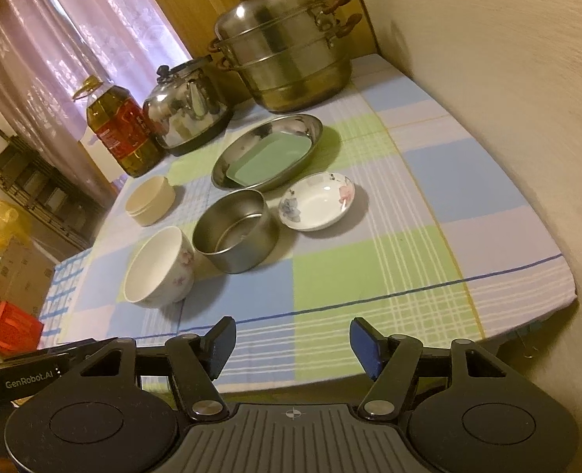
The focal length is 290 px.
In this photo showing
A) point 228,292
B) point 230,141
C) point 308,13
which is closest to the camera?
point 228,292

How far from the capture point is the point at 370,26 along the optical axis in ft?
2.178

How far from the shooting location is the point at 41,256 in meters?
1.490

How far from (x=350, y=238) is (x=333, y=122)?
296 millimetres

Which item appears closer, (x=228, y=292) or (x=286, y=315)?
(x=286, y=315)

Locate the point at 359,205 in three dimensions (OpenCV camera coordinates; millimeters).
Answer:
(88, -41, 366)

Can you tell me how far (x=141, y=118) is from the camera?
0.732 meters

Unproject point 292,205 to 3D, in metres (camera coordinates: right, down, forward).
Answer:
(0.002, -0.044, 0.405)

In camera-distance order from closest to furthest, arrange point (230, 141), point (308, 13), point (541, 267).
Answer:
point (541, 267) < point (308, 13) < point (230, 141)

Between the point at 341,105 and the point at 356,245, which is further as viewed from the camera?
the point at 341,105

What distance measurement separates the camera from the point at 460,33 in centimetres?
26.8

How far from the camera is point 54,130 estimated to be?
158.1cm

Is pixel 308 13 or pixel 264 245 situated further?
pixel 308 13

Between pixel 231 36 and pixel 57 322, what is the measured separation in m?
1.459

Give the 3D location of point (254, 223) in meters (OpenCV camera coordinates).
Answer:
(-0.053, -0.019, 0.422)

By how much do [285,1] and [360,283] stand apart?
0.540 metres

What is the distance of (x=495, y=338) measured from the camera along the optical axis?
19.9cm

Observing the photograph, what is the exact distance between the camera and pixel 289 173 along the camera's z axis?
439 millimetres

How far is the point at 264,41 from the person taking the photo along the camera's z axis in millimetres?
498

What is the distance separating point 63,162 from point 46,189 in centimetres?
27.9

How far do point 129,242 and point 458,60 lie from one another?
704mm

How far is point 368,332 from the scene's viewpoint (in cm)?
10.3

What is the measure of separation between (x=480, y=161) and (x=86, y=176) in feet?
8.505
